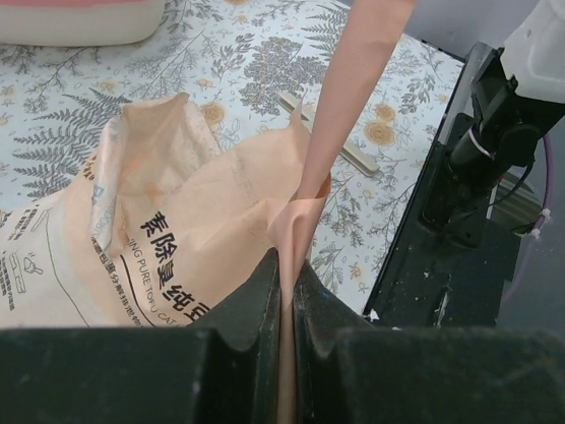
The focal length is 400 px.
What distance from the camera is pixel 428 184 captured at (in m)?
0.459

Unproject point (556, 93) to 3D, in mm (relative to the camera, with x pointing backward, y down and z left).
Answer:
(-336, -103, -238)

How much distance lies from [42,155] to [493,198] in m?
0.494

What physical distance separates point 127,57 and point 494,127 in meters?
0.415

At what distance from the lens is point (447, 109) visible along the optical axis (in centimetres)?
54.3

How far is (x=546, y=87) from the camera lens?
33.4 cm

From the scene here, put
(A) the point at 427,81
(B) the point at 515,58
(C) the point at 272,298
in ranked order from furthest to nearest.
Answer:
1. (A) the point at 427,81
2. (B) the point at 515,58
3. (C) the point at 272,298

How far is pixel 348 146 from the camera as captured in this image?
45.4cm

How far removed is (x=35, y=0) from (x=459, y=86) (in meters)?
0.530

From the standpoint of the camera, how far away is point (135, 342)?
3.3cm

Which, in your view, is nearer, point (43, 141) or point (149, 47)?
point (43, 141)

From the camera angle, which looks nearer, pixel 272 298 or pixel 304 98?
pixel 272 298

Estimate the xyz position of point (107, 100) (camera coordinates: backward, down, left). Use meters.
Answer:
(-0.437, -0.122, 0.191)

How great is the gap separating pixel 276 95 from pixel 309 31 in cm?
14.9

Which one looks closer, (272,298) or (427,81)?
(272,298)

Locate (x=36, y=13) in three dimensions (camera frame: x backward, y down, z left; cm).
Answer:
(-40.5, -20.0, 24.9)

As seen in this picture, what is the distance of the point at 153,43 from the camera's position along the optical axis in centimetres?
49.8

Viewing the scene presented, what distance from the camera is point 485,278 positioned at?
1.334 ft

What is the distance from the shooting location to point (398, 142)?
48.7 cm

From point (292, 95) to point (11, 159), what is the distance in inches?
12.12

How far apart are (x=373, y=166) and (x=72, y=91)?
13.41 inches

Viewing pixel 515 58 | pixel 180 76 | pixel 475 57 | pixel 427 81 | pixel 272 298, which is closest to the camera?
pixel 272 298

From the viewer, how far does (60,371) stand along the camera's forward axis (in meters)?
0.031
